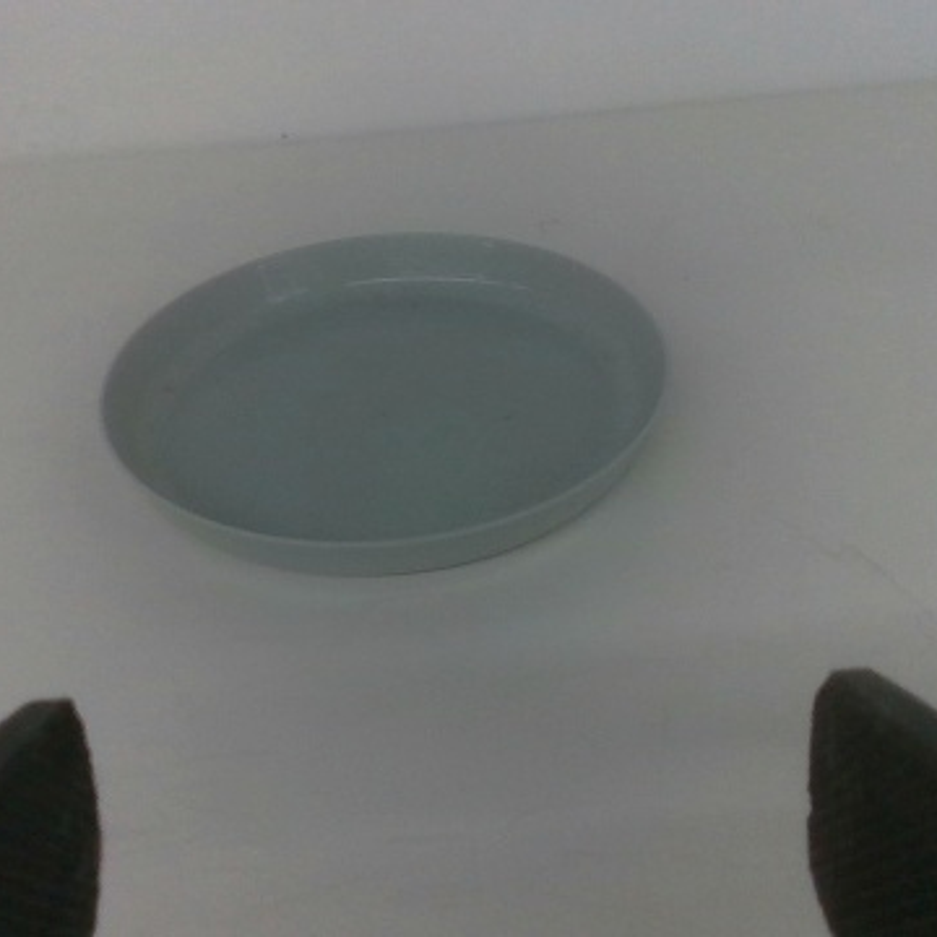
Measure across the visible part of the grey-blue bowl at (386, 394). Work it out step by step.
Real size: about 18.2 cm
Edges: (102, 403), (659, 403)
Apparent size = 659 - 102 = 557 px
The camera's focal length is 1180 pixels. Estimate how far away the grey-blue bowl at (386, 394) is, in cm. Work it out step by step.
Depth = focal length * real size / apparent size = 1180 * 18.2 / 557 = 38.6 cm
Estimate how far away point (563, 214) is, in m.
0.522
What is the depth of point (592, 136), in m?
0.595
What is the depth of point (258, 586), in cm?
33.4
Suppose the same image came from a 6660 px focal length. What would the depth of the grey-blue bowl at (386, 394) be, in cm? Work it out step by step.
Depth = focal length * real size / apparent size = 6660 * 18.2 / 557 = 217.6 cm
